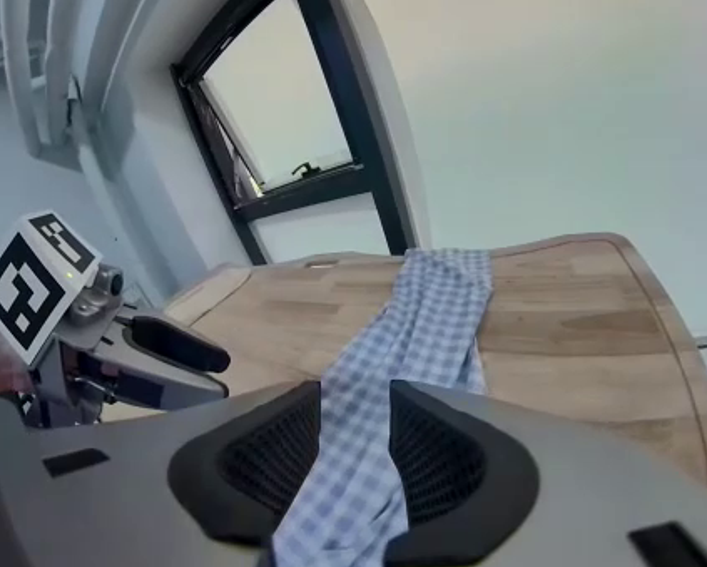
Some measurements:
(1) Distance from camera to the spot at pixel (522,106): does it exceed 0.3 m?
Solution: Yes
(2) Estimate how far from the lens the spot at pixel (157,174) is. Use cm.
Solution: ~98.1 cm
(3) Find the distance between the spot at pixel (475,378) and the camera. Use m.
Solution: ~0.245 m
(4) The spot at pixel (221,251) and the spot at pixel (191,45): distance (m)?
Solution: ~1.092 m
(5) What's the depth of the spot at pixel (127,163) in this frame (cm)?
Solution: ~113.2 cm
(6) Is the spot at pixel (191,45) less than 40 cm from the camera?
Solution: No
